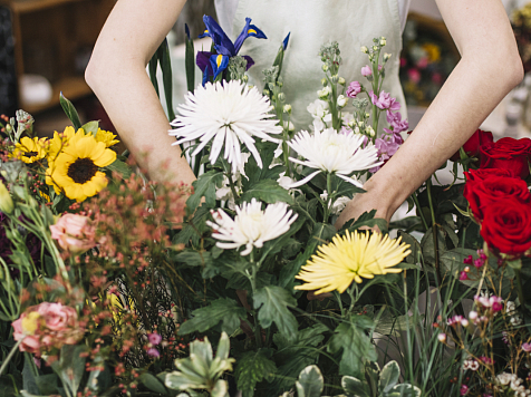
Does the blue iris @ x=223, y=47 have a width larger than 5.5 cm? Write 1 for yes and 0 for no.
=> 1
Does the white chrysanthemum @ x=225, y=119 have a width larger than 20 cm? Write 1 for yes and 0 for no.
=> 0
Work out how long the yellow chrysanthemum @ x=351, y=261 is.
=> 11.2 cm.
